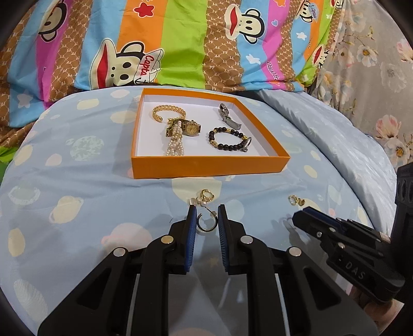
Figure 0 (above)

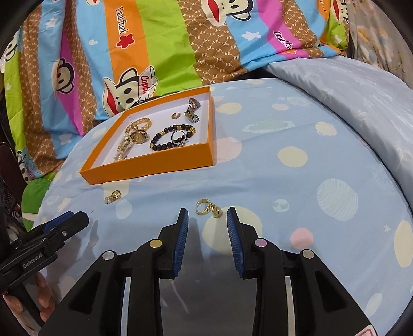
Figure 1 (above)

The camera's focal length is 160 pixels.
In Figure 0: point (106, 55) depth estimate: 27.7 cm
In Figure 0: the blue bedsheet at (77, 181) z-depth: 13.3 cm
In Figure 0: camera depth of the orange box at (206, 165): 17.1 cm
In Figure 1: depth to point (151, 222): 14.5 cm
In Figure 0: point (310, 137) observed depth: 36.2 cm
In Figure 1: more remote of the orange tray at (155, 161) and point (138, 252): the orange tray at (155, 161)
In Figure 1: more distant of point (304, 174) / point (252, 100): point (252, 100)
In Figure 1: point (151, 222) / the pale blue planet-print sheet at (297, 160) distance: 16.5 cm
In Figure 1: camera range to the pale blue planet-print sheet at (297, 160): 15.4 cm
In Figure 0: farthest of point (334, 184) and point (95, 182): point (334, 184)
